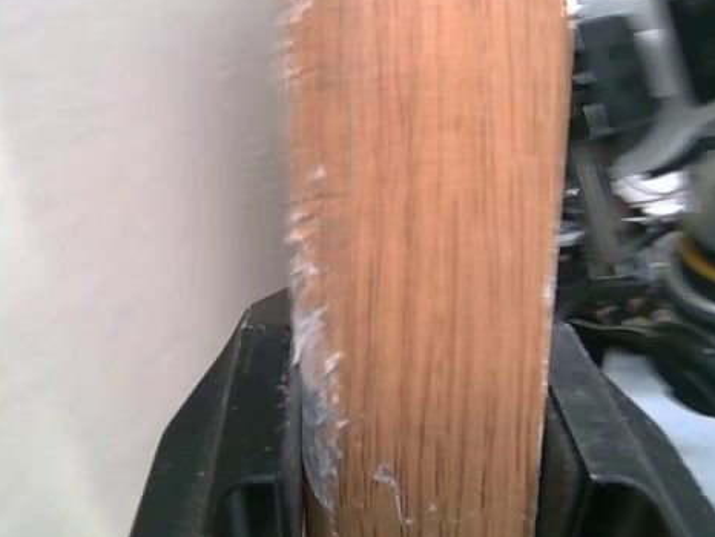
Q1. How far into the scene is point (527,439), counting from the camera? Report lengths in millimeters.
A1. approximately 63 millimeters

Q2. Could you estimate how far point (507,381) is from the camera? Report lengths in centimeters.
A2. approximately 6 centimeters

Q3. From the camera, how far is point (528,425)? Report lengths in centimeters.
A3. approximately 6 centimeters

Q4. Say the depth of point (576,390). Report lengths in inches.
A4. approximately 3 inches

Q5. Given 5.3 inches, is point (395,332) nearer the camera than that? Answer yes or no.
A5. yes

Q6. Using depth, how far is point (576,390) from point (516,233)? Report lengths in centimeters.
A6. approximately 2 centimeters

